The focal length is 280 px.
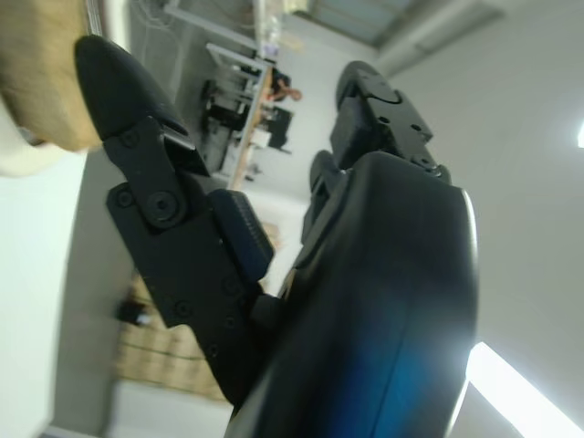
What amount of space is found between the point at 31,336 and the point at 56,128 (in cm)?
47.8

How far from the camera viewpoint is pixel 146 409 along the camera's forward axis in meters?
2.423

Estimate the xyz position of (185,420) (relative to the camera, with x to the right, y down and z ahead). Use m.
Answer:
(-0.886, 1.839, 2.454)

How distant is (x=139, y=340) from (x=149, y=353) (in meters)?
0.141

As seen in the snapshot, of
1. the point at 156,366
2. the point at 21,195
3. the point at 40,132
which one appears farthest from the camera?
the point at 156,366

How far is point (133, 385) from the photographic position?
7.879ft

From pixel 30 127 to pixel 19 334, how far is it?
0.443 m

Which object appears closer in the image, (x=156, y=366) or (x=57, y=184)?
(x=57, y=184)

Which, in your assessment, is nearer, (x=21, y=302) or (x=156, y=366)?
(x=21, y=302)

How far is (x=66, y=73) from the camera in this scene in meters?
0.126

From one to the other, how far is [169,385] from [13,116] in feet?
9.446

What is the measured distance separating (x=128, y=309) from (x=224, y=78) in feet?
8.718

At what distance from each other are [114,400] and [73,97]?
3.166 m

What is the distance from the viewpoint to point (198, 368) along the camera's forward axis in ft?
7.873

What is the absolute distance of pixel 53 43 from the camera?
120mm

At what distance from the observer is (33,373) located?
450 millimetres

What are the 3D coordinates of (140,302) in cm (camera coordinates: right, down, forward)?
(-121.4, 73.4, 232.7)

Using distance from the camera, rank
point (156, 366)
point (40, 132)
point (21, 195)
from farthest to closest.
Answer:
point (156, 366), point (21, 195), point (40, 132)

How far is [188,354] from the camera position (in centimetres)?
237.9

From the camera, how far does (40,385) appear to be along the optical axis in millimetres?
476

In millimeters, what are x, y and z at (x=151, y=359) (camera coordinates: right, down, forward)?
(-1145, 1239, 2371)

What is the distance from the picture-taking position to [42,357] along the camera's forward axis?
0.466 m
